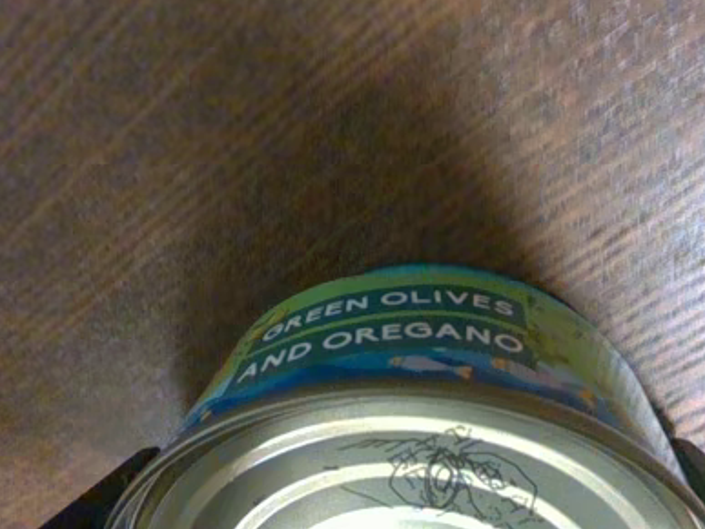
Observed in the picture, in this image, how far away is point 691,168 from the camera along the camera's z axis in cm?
7.3

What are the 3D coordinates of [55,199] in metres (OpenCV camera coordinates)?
(-0.043, -0.010, 0.092)

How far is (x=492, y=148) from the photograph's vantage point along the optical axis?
0.077 m

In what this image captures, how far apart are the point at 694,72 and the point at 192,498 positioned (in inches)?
2.98

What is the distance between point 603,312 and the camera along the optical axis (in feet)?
0.274

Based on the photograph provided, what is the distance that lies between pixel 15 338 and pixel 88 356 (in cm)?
1.2

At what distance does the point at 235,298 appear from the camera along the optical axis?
9.4cm

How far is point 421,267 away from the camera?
82 millimetres

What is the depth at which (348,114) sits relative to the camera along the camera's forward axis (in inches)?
3.10

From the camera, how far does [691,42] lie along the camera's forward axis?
6.7 cm

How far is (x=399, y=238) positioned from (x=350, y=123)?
17 millimetres

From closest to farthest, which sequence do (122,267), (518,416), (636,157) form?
1. (518,416)
2. (636,157)
3. (122,267)

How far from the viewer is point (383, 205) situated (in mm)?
83

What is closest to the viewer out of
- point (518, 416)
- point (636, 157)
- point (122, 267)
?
point (518, 416)

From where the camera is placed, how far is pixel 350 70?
76 mm

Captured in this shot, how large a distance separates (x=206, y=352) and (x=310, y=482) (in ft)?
0.147

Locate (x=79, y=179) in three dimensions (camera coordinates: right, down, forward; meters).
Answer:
(-0.039, -0.012, 0.090)

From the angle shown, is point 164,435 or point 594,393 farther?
point 164,435

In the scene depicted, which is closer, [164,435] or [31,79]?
[31,79]

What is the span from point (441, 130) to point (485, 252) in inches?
0.73

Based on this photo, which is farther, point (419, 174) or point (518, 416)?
point (419, 174)

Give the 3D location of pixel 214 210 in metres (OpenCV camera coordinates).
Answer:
(-0.020, -0.008, 0.088)
